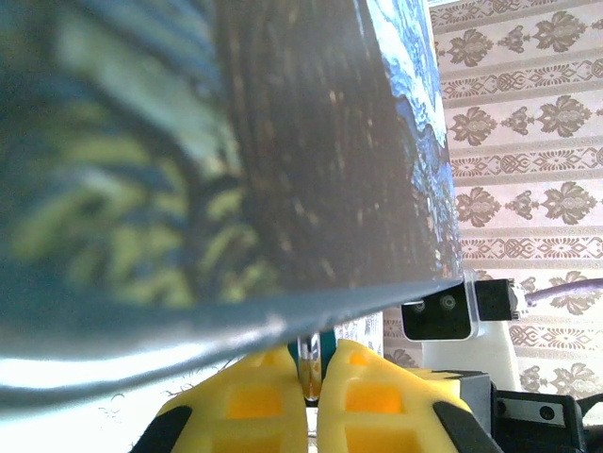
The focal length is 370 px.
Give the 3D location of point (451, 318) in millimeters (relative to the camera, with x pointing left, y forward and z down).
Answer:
(-82, 203, 51)

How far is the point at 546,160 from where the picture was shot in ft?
1.94

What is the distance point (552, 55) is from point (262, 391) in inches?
29.20

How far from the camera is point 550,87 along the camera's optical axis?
59.6cm

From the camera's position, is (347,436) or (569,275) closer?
(347,436)

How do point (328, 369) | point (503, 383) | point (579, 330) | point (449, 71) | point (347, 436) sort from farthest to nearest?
point (449, 71) > point (579, 330) > point (503, 383) > point (328, 369) > point (347, 436)

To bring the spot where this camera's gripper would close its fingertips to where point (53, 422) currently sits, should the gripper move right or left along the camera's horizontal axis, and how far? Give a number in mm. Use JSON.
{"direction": "left", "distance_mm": 67}

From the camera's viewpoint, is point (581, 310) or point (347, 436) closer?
point (347, 436)

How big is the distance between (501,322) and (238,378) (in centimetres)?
18.0

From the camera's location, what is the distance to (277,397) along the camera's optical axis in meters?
0.07

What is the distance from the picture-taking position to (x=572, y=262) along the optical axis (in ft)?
1.87

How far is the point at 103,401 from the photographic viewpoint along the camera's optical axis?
107 millimetres

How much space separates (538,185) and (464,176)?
11.3 cm

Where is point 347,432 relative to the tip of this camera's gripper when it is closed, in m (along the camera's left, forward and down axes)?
(-0.005, -0.037, -0.003)

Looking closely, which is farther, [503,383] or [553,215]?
[553,215]

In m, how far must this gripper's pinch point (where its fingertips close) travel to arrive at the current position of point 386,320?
0.60

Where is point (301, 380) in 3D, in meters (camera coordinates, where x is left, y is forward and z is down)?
(0.001, 0.072, 0.030)

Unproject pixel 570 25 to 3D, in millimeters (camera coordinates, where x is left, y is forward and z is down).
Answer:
(-433, 592, -327)

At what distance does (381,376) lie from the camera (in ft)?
0.24

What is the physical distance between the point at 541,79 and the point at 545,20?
0.330ft

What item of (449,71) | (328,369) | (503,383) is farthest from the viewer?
(449,71)

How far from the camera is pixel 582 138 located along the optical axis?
0.58 metres

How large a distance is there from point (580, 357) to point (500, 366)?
1.647 ft

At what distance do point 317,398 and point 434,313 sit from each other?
157mm

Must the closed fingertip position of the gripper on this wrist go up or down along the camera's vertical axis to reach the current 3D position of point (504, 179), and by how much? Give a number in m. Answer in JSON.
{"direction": "up", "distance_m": 0.114}

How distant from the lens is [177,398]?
6.6 cm

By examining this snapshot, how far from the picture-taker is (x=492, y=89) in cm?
62.6
